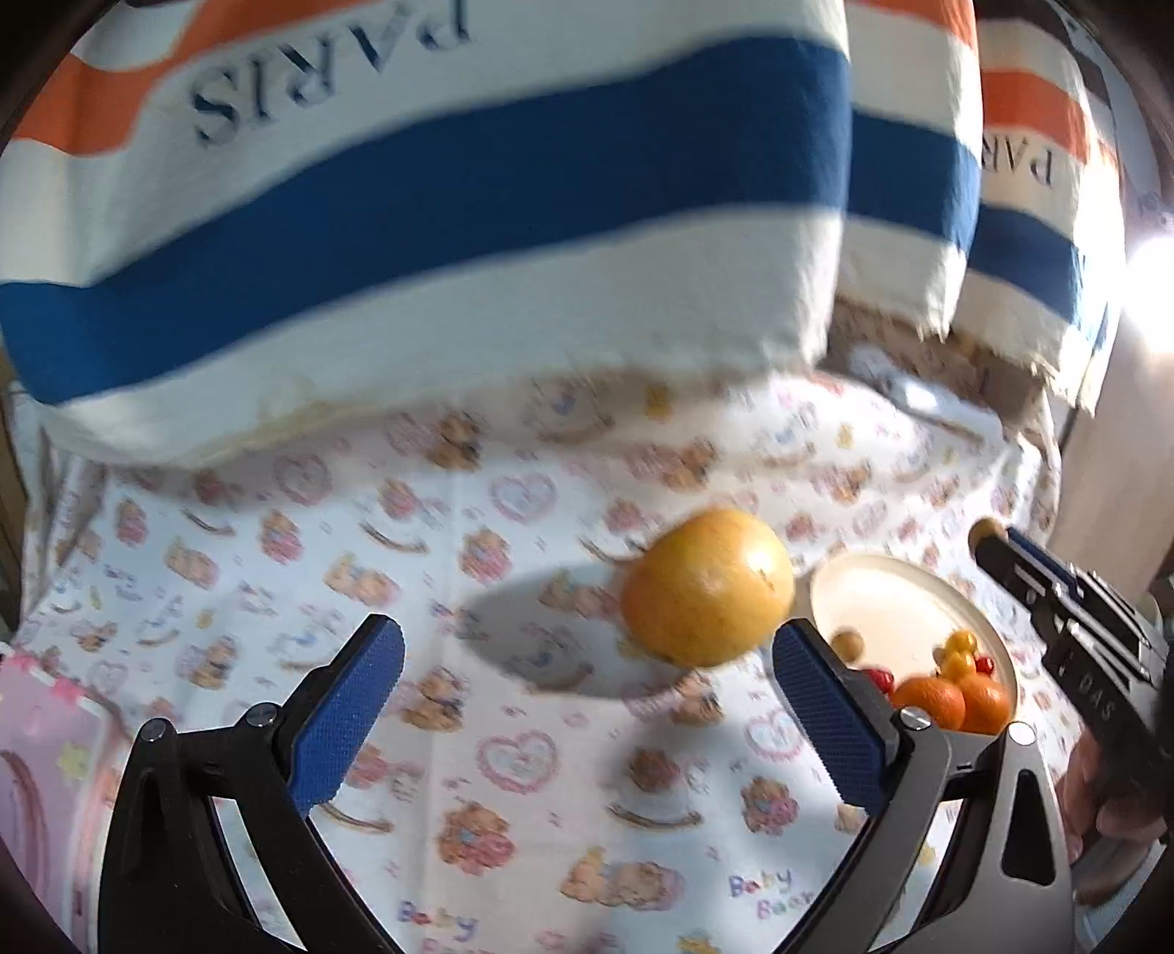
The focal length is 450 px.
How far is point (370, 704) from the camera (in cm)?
8.7
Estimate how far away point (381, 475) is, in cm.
23.3
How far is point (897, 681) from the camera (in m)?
0.22
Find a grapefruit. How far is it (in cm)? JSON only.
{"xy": [709, 588], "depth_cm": 19.1}
